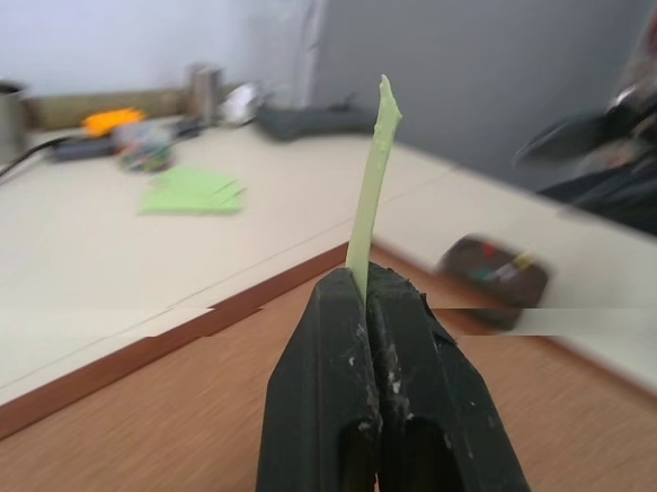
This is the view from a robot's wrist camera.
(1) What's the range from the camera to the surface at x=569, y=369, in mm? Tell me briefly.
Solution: From where the picture was taken, the surface at x=569, y=369 is about 292 millimeters away.
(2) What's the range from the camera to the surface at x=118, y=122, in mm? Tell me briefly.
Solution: From where the picture was taken, the surface at x=118, y=122 is about 545 millimeters away.
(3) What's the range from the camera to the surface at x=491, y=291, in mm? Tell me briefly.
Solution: From where the picture was taken, the surface at x=491, y=291 is about 357 millimeters away.
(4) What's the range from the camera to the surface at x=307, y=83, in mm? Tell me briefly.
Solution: From where the picture was taken, the surface at x=307, y=83 is about 842 millimeters away.
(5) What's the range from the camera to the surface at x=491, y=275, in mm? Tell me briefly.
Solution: From where the picture was taken, the surface at x=491, y=275 is about 366 millimeters away.
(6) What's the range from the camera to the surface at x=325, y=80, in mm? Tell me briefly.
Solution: From where the picture was taken, the surface at x=325, y=80 is about 847 millimeters away.
